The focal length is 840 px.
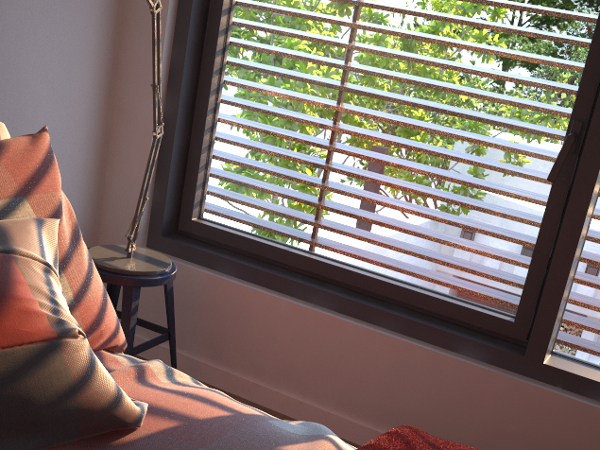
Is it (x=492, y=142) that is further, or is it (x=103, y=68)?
(x=103, y=68)

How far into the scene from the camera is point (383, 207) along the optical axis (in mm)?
2887

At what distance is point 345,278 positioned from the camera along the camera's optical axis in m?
2.93

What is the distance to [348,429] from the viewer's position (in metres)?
2.84

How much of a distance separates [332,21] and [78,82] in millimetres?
898

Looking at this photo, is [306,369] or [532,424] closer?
[532,424]

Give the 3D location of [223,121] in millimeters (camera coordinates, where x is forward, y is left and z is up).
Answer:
(3140, 283, 380)

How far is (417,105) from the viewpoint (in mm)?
2790

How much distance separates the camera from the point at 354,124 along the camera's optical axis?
9.51 ft

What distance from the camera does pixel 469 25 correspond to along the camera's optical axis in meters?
2.68

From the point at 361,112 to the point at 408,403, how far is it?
993 mm

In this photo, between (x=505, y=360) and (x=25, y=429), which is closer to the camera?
(x=25, y=429)

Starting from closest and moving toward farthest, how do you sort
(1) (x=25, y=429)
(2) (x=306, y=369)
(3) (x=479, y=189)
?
(1) (x=25, y=429)
(3) (x=479, y=189)
(2) (x=306, y=369)

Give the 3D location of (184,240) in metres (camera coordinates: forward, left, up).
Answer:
(3.19, 0.44, -0.06)

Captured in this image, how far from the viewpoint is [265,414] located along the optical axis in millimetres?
1903

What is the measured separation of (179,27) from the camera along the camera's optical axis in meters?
3.03

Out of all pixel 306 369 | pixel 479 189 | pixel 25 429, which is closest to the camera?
pixel 25 429

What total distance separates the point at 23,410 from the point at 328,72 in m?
1.81

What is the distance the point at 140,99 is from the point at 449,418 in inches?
61.8

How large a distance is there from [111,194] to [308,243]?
783 mm

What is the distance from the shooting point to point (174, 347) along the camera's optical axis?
290 centimetres

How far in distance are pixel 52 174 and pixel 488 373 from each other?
1440 mm

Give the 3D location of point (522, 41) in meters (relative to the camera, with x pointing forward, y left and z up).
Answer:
(2.61, -0.68, 0.56)
